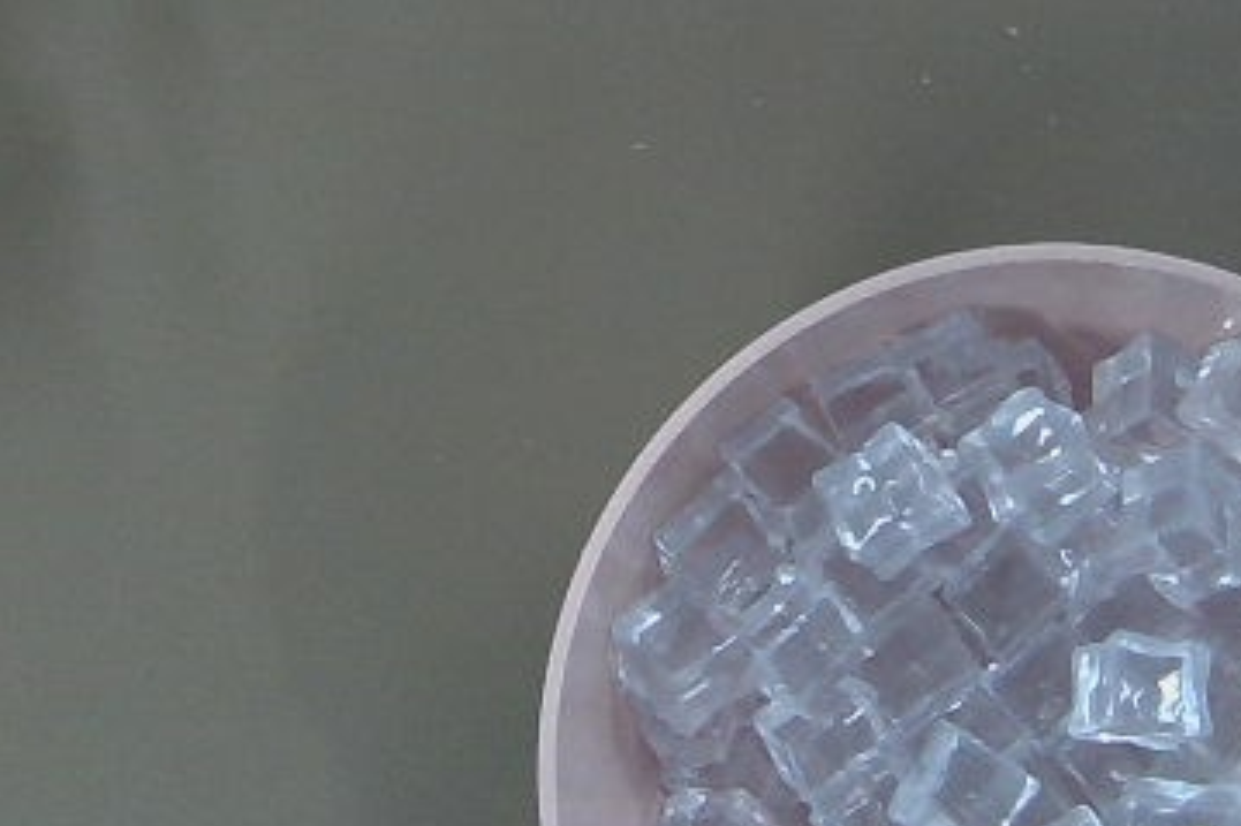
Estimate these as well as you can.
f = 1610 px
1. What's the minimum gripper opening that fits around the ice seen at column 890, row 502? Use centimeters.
~2.5 centimeters
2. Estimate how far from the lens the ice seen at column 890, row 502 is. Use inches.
~13.3 inches
